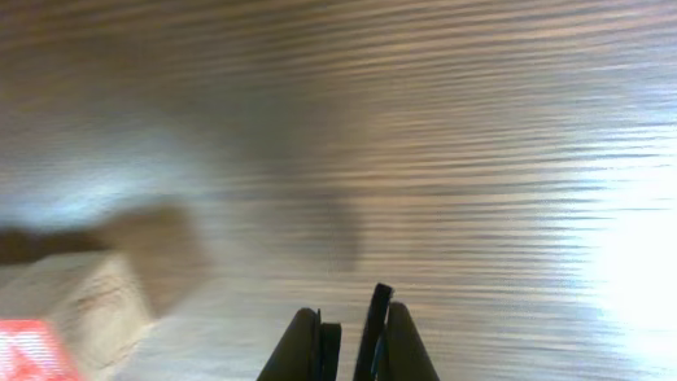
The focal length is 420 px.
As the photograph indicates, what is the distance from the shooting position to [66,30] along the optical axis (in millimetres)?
99

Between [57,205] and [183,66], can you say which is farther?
[57,205]

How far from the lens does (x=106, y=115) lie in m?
0.108

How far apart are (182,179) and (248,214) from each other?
2.0cm

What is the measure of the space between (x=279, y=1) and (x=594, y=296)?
102mm

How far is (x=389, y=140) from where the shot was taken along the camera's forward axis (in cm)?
9.7

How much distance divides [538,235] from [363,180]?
0.043m

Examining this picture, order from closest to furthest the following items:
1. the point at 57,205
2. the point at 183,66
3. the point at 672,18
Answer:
the point at 672,18
the point at 183,66
the point at 57,205

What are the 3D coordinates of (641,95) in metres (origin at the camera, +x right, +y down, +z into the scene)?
(0.060, -0.019, 0.084)

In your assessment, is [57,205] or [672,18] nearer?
[672,18]

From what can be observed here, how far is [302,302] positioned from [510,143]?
2.81 inches

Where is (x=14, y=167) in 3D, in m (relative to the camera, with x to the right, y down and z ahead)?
(-0.097, -0.007, 0.121)

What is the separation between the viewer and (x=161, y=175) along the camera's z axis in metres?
0.113

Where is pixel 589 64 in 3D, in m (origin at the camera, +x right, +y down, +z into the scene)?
(0.049, -0.025, 0.083)

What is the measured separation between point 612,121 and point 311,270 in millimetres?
79

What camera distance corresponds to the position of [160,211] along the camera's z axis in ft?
0.389

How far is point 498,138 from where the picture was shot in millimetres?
92

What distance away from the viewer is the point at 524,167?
94 millimetres

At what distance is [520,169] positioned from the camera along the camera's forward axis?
95mm

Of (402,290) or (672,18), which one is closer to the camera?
(672,18)

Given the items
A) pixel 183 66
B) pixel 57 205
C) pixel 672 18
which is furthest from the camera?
pixel 57 205

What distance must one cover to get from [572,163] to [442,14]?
0.043 meters

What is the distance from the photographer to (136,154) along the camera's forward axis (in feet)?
0.365
